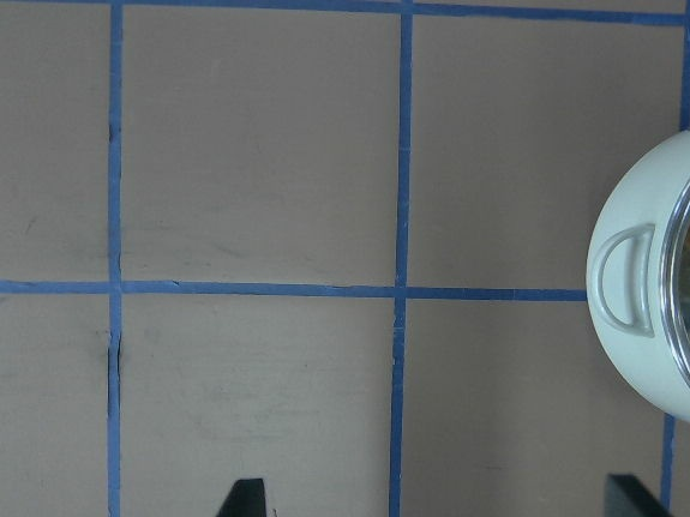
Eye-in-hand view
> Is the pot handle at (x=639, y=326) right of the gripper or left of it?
Pretty sure it's right.
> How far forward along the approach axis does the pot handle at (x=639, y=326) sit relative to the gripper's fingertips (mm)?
I'd say 206 millimeters.
